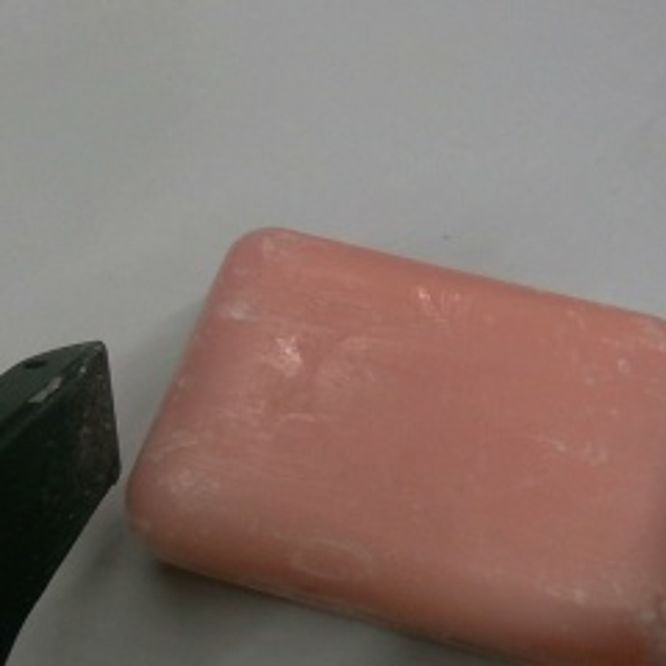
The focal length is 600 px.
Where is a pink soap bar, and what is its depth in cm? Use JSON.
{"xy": [417, 464], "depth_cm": 7.9}
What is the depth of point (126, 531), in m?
0.10
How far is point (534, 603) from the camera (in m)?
0.07
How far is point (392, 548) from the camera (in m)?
0.07
